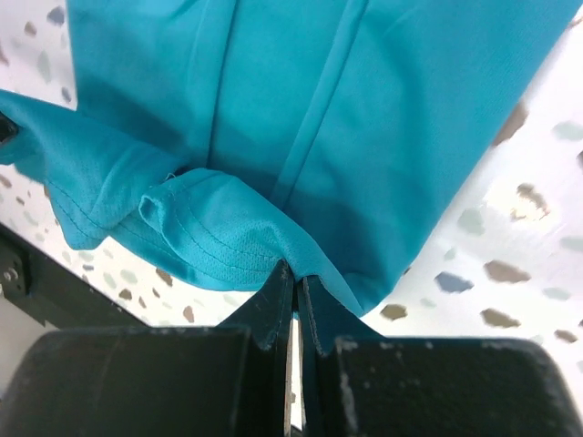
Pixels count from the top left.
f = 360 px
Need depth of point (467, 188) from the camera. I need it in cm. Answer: It's 17.0 cm away.
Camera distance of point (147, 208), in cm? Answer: Around 16.4 cm.
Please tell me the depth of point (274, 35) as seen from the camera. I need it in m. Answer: Roughly 0.170 m.
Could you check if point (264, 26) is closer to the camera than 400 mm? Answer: yes
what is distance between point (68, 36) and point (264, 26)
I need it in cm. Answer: 13.8 cm
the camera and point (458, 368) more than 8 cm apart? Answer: no
